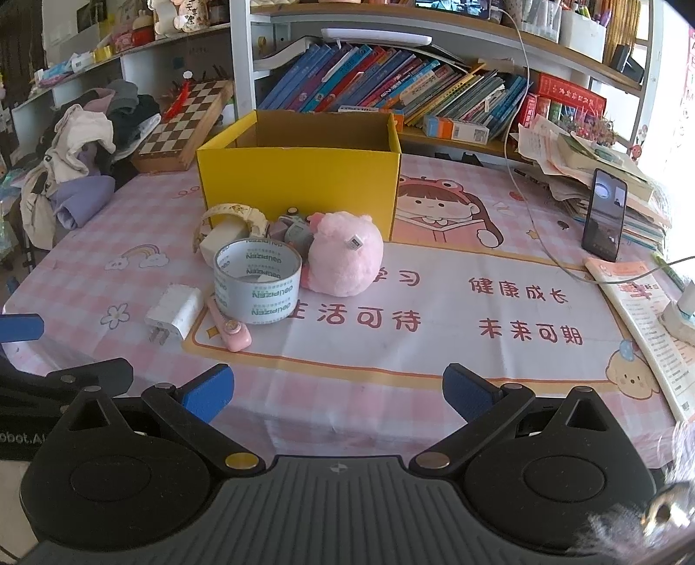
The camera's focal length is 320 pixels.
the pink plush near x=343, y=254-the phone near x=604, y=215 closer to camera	The pink plush
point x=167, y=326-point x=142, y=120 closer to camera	Point x=167, y=326
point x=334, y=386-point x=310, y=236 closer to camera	Point x=334, y=386
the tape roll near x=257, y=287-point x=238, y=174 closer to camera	The tape roll near x=257, y=287
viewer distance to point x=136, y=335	28.4 cm
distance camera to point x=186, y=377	25.4 cm
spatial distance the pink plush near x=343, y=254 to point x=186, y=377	17.6 cm
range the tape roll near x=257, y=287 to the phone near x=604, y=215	54.6 cm
